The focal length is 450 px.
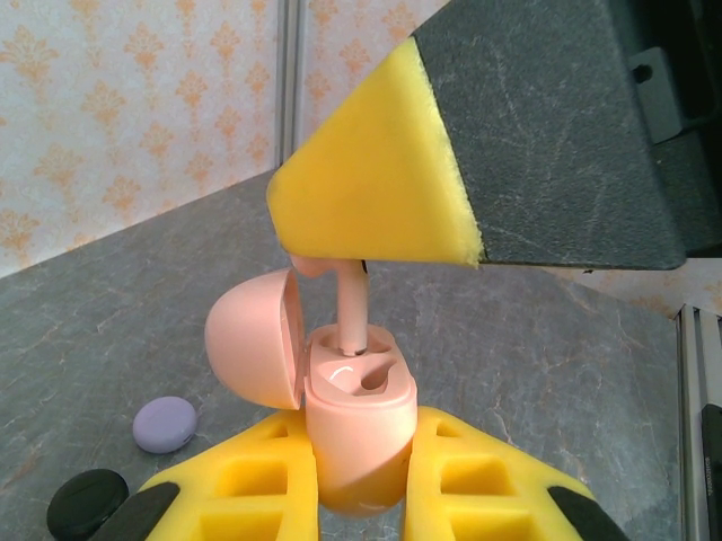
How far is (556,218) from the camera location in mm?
64

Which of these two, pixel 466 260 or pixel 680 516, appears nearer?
pixel 466 260

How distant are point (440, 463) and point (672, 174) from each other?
0.062m

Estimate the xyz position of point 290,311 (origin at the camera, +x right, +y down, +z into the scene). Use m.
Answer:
(-0.012, 0.007, 0.082)

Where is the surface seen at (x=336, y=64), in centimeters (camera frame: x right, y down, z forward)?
(-3.2, -35.7, 76.2)

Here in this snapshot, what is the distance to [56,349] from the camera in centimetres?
43.2

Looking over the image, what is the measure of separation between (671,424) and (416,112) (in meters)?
0.531

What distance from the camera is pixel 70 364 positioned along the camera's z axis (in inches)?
16.48

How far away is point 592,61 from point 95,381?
45.9cm

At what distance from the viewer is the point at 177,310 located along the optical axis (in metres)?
0.499

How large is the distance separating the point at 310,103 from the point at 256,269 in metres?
0.396

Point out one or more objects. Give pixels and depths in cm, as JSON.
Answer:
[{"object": "pink earbud", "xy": [353, 310], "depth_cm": 8.7}, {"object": "lavender disc", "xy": [166, 423], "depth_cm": 36.0}, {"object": "black disc", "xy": [87, 498], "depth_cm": 30.5}, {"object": "pink charging case", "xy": [357, 423], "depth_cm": 7.0}]

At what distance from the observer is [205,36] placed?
0.649m

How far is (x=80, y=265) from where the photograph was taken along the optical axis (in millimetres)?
543

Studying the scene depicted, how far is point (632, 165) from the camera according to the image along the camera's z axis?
0.062m

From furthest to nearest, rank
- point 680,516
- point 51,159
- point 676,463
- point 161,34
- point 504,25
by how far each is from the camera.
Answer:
point 161,34, point 51,159, point 676,463, point 680,516, point 504,25

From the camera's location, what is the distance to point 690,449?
42.7 cm

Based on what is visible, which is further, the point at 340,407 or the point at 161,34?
the point at 161,34
